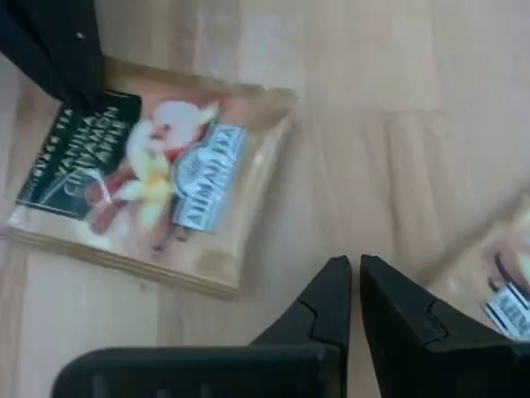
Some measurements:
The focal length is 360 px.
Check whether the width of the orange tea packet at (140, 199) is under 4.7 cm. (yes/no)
No
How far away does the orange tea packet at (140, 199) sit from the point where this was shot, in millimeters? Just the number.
105
